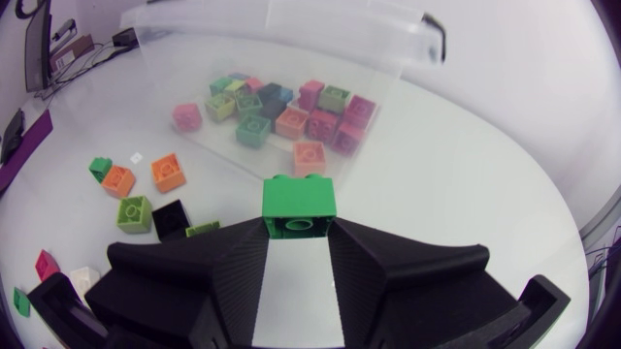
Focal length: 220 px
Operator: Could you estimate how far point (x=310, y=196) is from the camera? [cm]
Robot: That's 9.4 centimetres.
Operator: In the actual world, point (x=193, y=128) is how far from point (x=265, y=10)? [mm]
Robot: ~185 millimetres
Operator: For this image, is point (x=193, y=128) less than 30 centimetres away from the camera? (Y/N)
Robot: Y.
